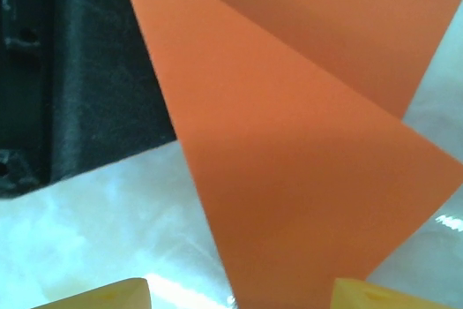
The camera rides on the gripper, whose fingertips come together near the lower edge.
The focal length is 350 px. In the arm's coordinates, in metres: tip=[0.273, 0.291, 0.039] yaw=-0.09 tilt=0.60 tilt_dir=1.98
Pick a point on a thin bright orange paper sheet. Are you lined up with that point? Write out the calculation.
Thin bright orange paper sheet: at (314, 181)
Spot straight below the gripper: (267, 269)
Offset right in the picture ≈ 0.021 m
Offset up in the picture ≈ 0.031 m
Picture right, in the arm's axes = (cos(yaw), sin(yaw)) = (cos(-0.09), sin(-0.09)) = (0.996, -0.090)
Picture up, in the arm's axes = (-sin(yaw), cos(yaw)) = (0.090, 0.996)
Move = offset right · picture right + offset up · picture up = 0.021 · (0.996, -0.090) + 0.031 · (0.090, 0.996) = (0.024, 0.029) m
Target = tip + move = (0.273, 0.291) + (0.024, 0.029) = (0.297, 0.320) m
Distance to move = √(0.024² + 0.029²) = 0.038 m
Lined up (within 0.02 m)? 0.038 ≥ 0.02, so no
